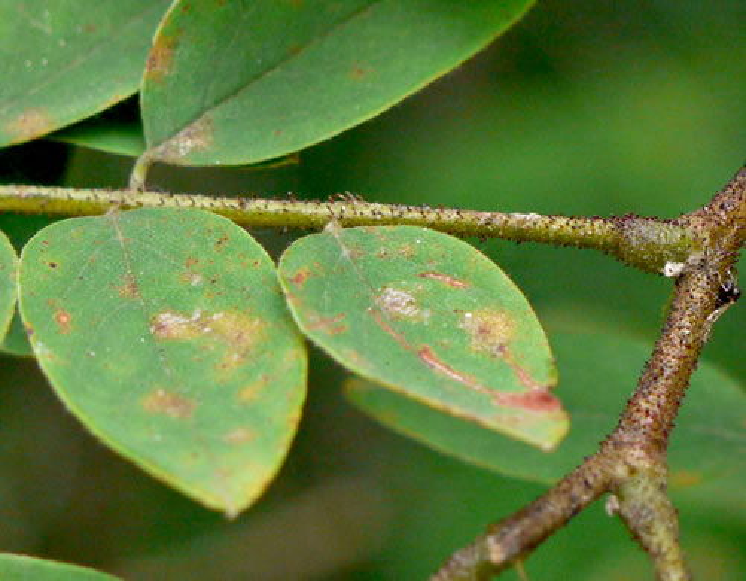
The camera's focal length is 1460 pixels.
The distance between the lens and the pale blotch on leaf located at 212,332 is 14.0 centimetres.
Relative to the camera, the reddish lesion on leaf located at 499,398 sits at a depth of 13.2 centimetres.
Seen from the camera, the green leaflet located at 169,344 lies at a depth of 13.9 centimetres.
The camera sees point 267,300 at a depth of 14.3 centimetres.
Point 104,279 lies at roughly 15.0 centimetres from the camera.
